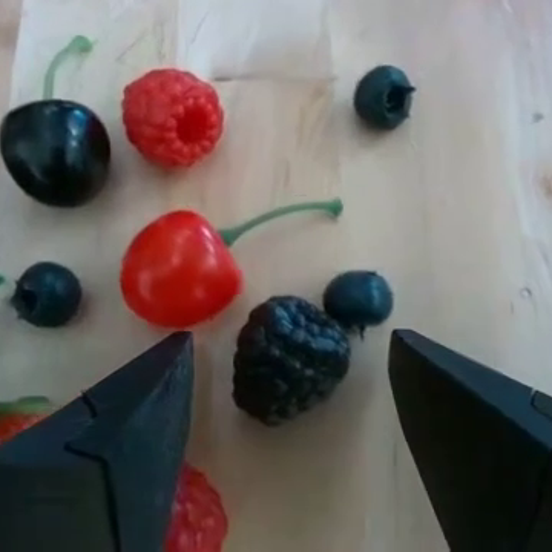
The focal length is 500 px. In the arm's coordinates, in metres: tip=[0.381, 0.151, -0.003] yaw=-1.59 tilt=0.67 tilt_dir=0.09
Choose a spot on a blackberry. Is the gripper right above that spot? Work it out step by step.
Blackberry: pixel (290, 358)
Spot straight below the gripper: (303, 359)
Gap right in the image ≈ -0.003 m
Gap up in the image ≈ -0.001 m
Image right, in the arm's axes = (cos(yaw), sin(yaw)) = (cos(-1.59), sin(-1.59)) = (-0.019, -1.000)
Image up, in the arm's axes = (-sin(yaw), cos(yaw)) = (1.000, -0.019)
Move = gap right * image right + gap up * image up = -0.003 * (-0.019, -1.000) + (-0.001) * (1.000, -0.019) = (-0.001, 0.003) m
Target = tip + move = (0.381, 0.151) + (-0.001, 0.003) = (0.380, 0.154) m
Distance to move = sqrt((-0.001)^2 + 0.003^2) = 0.003 m
Lined up (within 0.02 m)? 0.003 < 0.02, so yes
